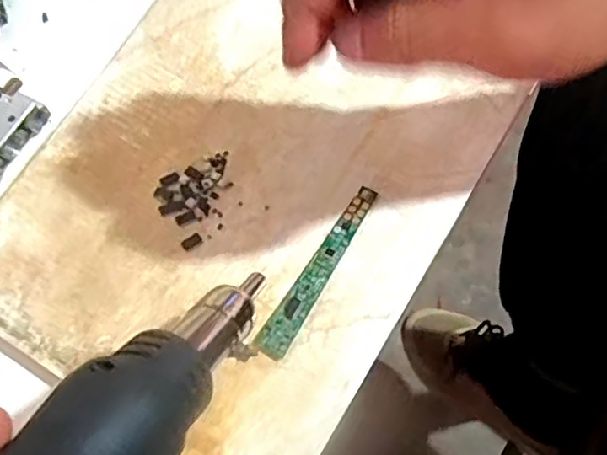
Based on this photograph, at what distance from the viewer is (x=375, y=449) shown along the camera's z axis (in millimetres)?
938

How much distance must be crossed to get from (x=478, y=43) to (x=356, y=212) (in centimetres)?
13.6

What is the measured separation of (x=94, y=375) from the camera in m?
0.18

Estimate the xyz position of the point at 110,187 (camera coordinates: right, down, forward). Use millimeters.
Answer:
(-103, -21, 337)

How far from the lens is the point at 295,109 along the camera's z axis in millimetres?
355

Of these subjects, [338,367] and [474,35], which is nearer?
[474,35]

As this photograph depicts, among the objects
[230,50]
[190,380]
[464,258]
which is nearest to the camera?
[190,380]

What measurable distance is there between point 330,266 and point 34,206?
159 mm

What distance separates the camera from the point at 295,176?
1.122 feet

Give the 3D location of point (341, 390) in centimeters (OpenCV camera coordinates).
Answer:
(1.8, 7.6, 29.5)

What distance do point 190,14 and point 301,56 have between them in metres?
0.17

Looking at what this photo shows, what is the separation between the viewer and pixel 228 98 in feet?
1.18

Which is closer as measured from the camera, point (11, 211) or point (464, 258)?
point (11, 211)

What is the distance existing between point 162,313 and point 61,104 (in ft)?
0.48

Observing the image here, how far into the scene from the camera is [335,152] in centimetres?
34.6

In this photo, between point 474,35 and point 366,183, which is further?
point 366,183

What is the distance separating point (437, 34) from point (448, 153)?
0.449 ft

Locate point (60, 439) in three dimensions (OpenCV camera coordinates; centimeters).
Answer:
(-6.0, 5.2, 15.5)

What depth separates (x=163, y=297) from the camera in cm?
31.3

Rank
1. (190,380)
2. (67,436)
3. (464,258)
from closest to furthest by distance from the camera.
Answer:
(67,436)
(190,380)
(464,258)

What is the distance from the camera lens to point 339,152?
0.34 m

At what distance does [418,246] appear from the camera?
325 millimetres

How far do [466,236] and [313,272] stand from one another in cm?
79.1
